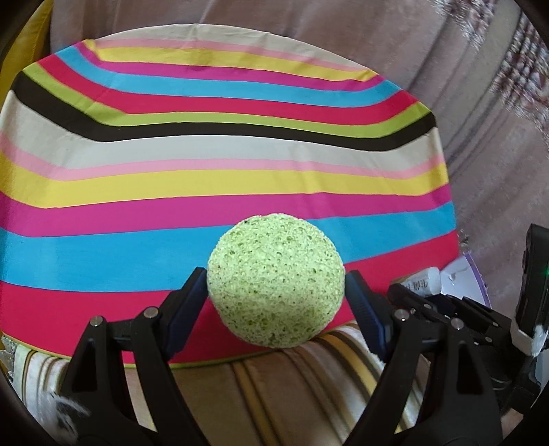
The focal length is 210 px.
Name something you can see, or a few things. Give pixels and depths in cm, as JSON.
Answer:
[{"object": "green sponge", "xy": [275, 286], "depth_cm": 10.1}]

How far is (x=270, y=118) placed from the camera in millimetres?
385

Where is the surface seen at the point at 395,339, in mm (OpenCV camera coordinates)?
(46, 49, 62)

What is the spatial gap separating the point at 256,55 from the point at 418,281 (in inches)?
21.76

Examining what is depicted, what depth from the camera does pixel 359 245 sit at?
251 mm

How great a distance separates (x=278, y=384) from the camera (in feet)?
0.367

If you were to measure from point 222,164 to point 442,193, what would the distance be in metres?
0.458

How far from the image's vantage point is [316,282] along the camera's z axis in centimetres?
10.4

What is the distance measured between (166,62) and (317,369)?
1.916 feet

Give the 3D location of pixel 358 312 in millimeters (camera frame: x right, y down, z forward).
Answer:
(40, 48, 91)

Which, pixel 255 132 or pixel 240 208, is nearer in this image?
pixel 240 208

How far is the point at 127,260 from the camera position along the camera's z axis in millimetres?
159

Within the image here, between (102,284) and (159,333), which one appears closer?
(159,333)

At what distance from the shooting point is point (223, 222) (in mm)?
217

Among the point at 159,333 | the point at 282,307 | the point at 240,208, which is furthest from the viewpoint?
the point at 240,208

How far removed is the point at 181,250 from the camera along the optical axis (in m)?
0.184

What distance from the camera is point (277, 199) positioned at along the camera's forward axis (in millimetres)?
258

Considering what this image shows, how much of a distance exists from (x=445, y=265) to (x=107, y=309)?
1.582 ft
